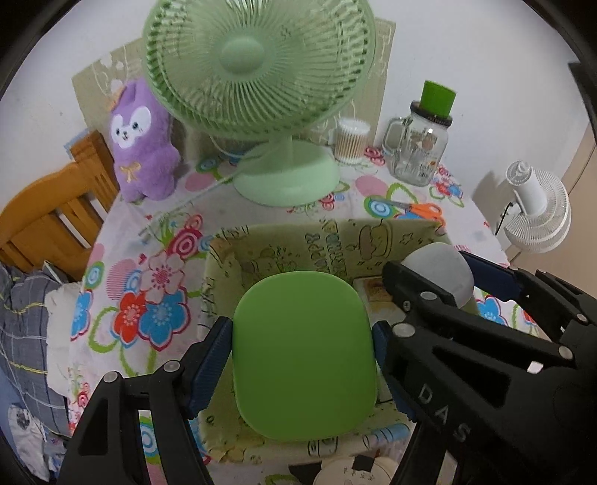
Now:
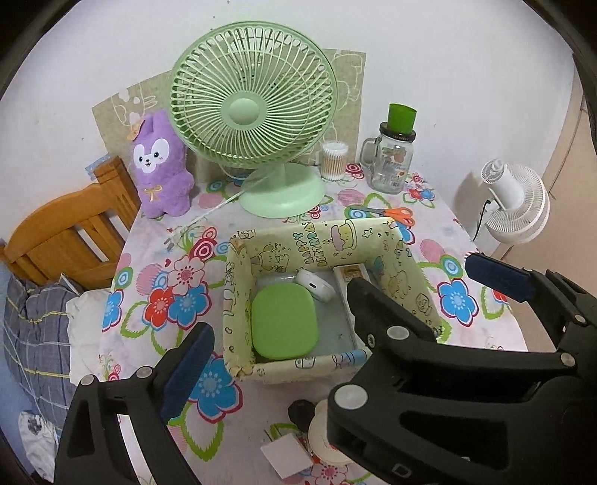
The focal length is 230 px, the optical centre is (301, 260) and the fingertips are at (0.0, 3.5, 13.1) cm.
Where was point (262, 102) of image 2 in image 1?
[269, 45]
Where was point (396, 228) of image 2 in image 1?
[444, 235]
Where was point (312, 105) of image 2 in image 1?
[339, 57]
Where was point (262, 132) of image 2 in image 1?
[267, 87]
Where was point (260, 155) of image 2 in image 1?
[262, 121]
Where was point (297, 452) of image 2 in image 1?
out of view
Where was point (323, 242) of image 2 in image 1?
[347, 248]
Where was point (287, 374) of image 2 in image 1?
[294, 461]
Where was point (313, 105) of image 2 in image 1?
[341, 57]
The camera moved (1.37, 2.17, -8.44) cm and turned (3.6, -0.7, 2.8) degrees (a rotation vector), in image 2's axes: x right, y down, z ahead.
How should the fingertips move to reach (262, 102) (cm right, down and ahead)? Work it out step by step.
Same point in image 1: (269, 45)
Lens distortion: too large to triangulate
Depth ≈ 20.6 cm
Right of the camera ≈ -4.3 cm
Down from the camera ≈ -17.4 cm
Offset = (right, down, depth) − fingertips = (-4.3, -17.4, 20.6) − (0.0, 3.5, 13.1) = (-4.3, -20.9, 7.5) cm
Would closing now pinch that exact spot? no
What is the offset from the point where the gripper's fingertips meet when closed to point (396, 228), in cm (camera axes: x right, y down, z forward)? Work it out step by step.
Same point in image 1: (444, 235)
Lens distortion: too large to triangulate
Depth ≈ 25.7 cm
Right of the camera ≈ 11.4 cm
Down from the camera ≈ -3.8 cm
Offset = (right, down, depth) − fingertips = (11.4, -3.8, 25.7) − (0.0, 3.5, 13.1) = (11.4, -7.3, 12.6) cm
Would closing now pinch that exact spot? no
